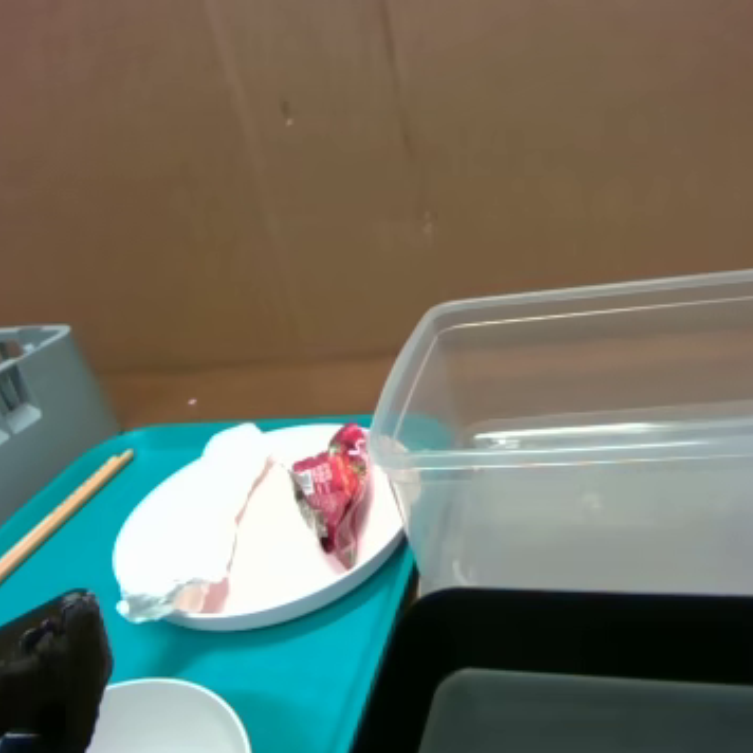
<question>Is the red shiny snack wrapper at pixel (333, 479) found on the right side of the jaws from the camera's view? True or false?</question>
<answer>false</answer>
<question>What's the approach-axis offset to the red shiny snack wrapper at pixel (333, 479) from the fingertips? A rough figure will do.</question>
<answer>about 30cm</answer>
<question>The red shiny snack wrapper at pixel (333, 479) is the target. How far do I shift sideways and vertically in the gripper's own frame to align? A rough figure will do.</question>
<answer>left by 6cm; down by 17cm</answer>
